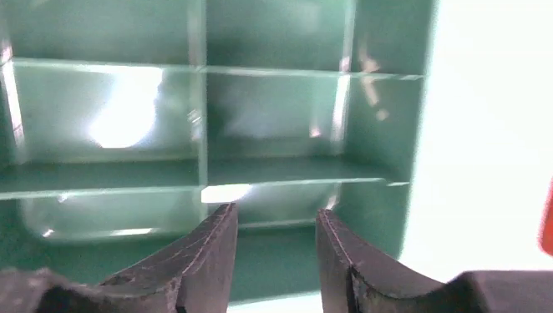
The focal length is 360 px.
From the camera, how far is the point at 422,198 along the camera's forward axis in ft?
1.019

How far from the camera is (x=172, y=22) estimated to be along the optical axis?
0.228 metres

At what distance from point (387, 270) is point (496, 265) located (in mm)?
350

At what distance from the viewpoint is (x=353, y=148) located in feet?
0.860

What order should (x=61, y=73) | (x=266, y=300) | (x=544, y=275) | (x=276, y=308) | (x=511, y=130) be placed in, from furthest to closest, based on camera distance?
(x=511, y=130) → (x=276, y=308) → (x=61, y=73) → (x=266, y=300) → (x=544, y=275)

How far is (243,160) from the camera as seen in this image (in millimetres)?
253

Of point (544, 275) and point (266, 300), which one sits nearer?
point (544, 275)

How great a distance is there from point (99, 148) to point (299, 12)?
15.9 cm

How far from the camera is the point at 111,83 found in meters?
0.227

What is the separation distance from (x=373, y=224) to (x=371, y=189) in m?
0.022

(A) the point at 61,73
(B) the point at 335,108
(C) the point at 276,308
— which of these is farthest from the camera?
(C) the point at 276,308

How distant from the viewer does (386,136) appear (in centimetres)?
22.2

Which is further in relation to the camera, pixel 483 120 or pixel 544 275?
pixel 483 120

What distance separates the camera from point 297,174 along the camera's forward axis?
0.727 feet

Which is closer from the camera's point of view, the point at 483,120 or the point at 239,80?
the point at 239,80

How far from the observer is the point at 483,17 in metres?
0.285

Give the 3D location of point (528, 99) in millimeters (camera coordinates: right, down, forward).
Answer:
(223, -50, 316)

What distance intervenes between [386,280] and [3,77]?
23.8 cm

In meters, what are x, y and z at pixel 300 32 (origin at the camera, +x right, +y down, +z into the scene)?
(0.016, -0.084, 0.250)

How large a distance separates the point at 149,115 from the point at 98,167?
46 millimetres

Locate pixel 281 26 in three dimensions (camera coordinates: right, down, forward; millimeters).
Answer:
(3, -87, 246)

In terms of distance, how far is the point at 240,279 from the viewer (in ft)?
0.676

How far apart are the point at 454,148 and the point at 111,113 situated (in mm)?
269
